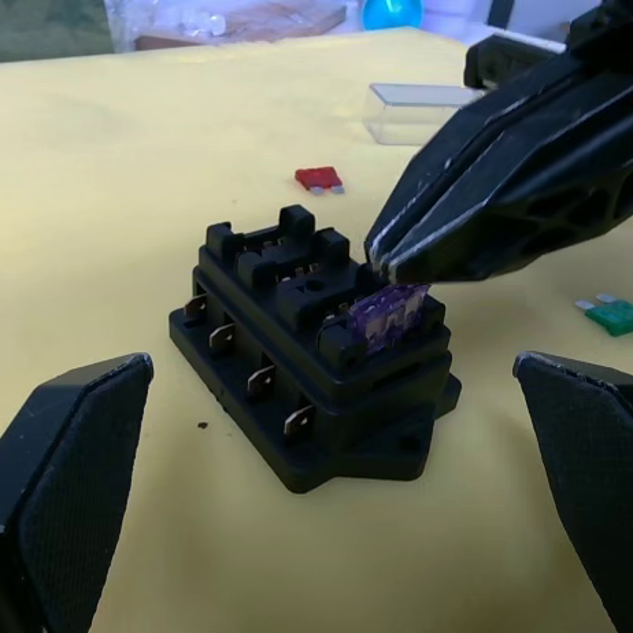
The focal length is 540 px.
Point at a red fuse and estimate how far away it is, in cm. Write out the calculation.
Location: (317, 177)
Edges: (296, 181), (340, 178)
Size in the image = √((340 - 296)² + (181 - 178)²) = 44 px
Actual size ≈ 2.1 cm
Depth = focal length · actual size / size in the image = 540 · 2.1 / 44 = 25.8 cm
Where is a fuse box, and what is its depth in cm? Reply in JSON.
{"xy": [311, 365], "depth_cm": 11.4}
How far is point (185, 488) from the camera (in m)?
0.116
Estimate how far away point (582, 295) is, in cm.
18.4
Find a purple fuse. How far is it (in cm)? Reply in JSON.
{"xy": [384, 318], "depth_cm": 11.2}
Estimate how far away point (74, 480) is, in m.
0.068
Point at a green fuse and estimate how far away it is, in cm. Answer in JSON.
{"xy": [617, 318], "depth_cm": 16.8}
